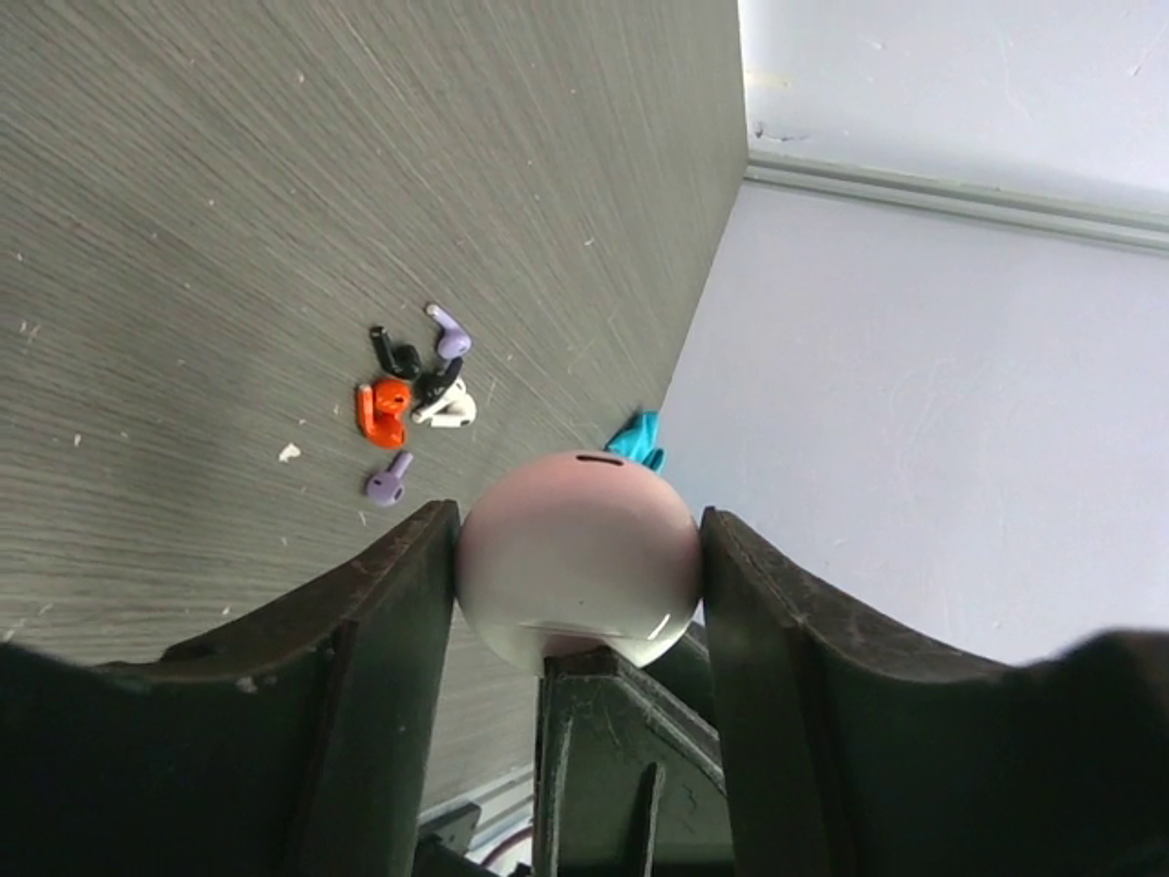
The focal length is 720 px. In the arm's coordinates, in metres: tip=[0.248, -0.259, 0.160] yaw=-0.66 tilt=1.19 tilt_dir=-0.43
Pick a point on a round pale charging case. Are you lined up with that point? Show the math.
Round pale charging case: pixel (579, 594)
Where the gripper would land if it went straight down: (85, 372)
Gap right in the picture ≈ -0.018 m, after correcting for the viewing angle (in raw pixels, the point is right of the landing spot)
Gap up in the picture ≈ 0.001 m
Picture right, in the arm's axes = (cos(yaw), sin(yaw)) = (cos(-0.66), sin(-0.66)) = (0.790, -0.613)
Picture up, in the arm's axes = (-sin(yaw), cos(yaw)) = (0.613, 0.790)
Move = gap right · picture right + gap up · picture up = -0.018 · (0.790, -0.613) + 0.001 · (0.613, 0.790) = (-0.014, 0.012) m
New position = tip + move = (0.248, -0.259) + (-0.014, 0.012) = (0.234, -0.247) m
Distance to move = √((-0.014)² + 0.012²) = 0.018 m
Lined up (within 0.02 m)? 0.018 < 0.02, so yes
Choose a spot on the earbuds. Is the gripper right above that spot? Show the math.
Earbuds: pixel (426, 390)
Where the gripper would land if it went straight down: (85, 372)
Gap right in the picture ≈ 0.132 m
Gap up in the picture ≈ -0.086 m
Picture right, in the arm's axes = (cos(yaw), sin(yaw)) = (cos(-0.66), sin(-0.66)) = (0.790, -0.613)
Picture up, in the arm's axes = (-sin(yaw), cos(yaw)) = (0.613, 0.790)
Move = gap right · picture right + gap up · picture up = 0.132 · (0.790, -0.613) + (-0.086) · (0.613, 0.790) = (0.052, -0.149) m
New position = tip + move = (0.248, -0.259) + (0.052, -0.149) = (0.300, -0.408) m
Distance to move = √(0.052² + (-0.149)²) = 0.158 m
Lined up (within 0.02 m)? 0.158 ≥ 0.02, so no
